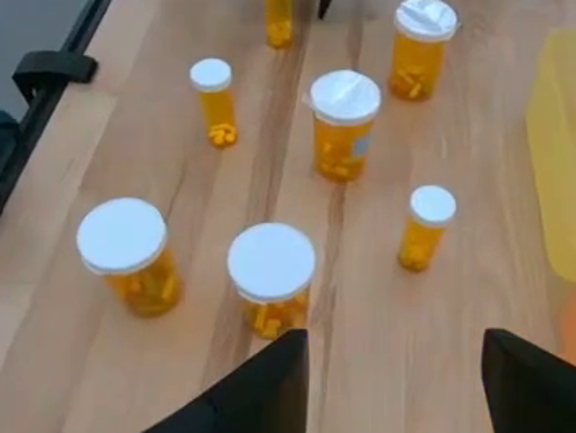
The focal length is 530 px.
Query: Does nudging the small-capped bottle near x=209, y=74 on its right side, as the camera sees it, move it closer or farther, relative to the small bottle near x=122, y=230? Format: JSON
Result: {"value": "closer"}
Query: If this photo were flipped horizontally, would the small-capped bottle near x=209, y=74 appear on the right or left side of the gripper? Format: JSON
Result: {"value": "right"}
